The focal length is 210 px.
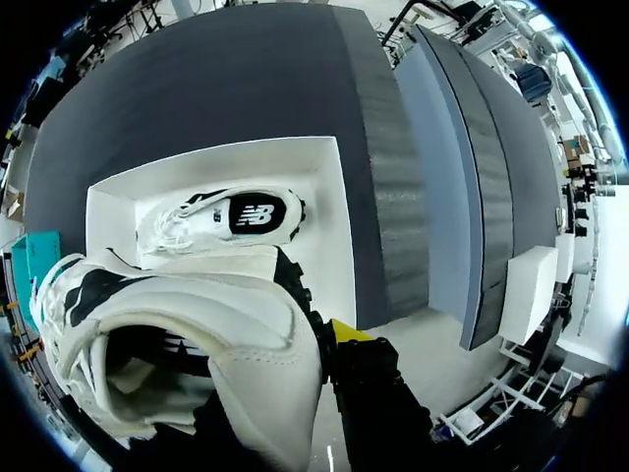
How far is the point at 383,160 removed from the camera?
14.98 inches

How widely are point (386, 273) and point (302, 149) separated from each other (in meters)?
0.282

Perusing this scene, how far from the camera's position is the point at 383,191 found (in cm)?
38.4

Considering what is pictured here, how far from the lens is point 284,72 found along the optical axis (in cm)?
33.8

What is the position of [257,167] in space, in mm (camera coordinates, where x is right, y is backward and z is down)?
(-84, -293, -111)

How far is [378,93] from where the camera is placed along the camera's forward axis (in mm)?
375

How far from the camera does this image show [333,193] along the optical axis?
0.763 ft

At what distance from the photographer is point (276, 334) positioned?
0.069 meters

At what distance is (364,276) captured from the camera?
382 mm

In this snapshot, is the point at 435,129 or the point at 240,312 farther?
the point at 435,129

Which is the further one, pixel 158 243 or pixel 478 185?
pixel 478 185

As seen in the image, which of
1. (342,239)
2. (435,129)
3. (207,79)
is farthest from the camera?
(435,129)

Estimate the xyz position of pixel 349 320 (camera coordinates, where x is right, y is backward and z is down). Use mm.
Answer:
(45, -239, 97)

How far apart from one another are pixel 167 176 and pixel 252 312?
11.29 inches

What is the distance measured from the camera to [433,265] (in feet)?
1.412

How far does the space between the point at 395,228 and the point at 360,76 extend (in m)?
0.368

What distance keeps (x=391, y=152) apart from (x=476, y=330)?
61.1 cm

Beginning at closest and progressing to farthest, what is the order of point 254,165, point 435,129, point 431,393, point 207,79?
point 254,165, point 207,79, point 435,129, point 431,393

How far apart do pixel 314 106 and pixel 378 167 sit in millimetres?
178

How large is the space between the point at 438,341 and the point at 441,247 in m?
1.358

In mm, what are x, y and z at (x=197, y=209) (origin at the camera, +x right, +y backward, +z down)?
(-157, -248, -42)

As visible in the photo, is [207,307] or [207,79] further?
[207,79]

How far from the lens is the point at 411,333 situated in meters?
1.245
